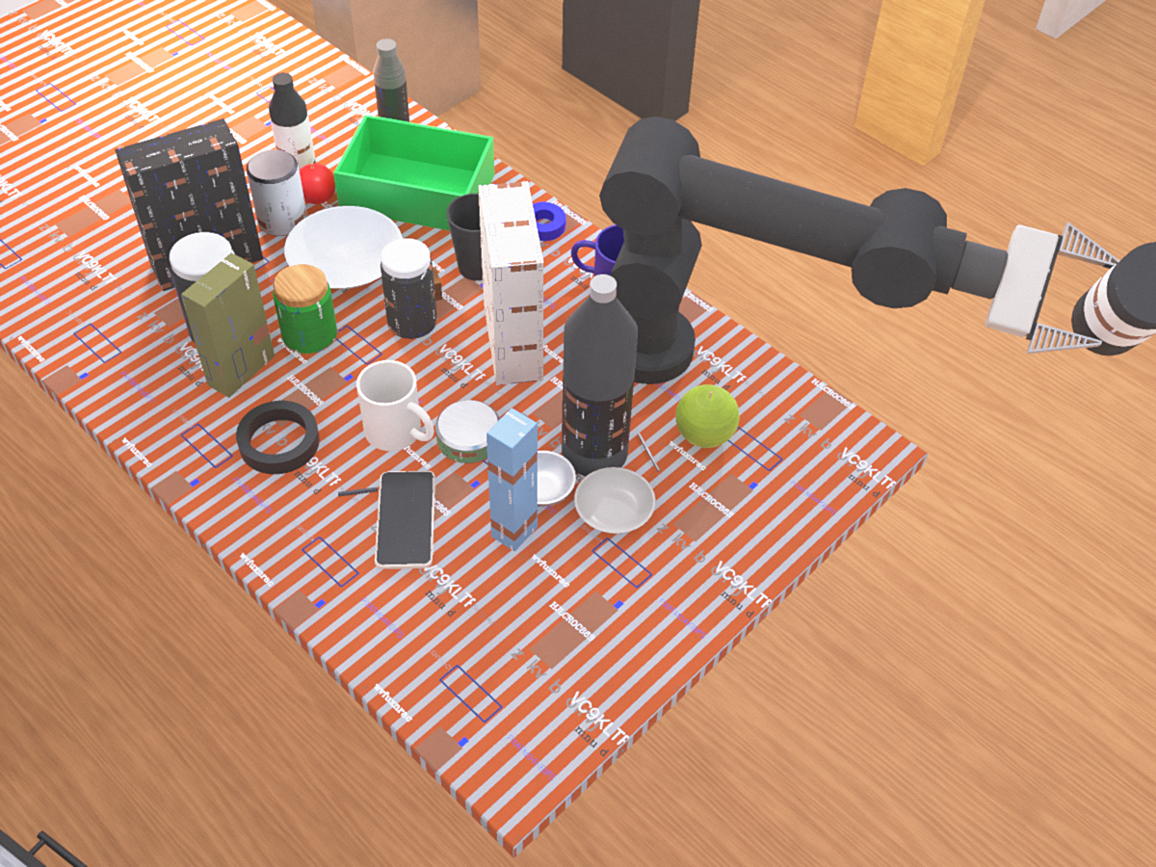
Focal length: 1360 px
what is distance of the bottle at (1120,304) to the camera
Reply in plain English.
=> 1.45 metres, roughly.
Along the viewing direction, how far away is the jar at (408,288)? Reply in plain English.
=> It's roughly 1.82 metres from the lens.
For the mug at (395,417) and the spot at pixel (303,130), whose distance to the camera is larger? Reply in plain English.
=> The spot at pixel (303,130) lies farther out.
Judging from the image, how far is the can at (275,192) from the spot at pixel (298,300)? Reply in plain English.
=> My estimate is 0.24 metres.
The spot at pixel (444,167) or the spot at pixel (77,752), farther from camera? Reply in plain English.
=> It's the spot at pixel (77,752).
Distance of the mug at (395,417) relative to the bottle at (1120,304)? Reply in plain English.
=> Best guess: 0.87 metres.
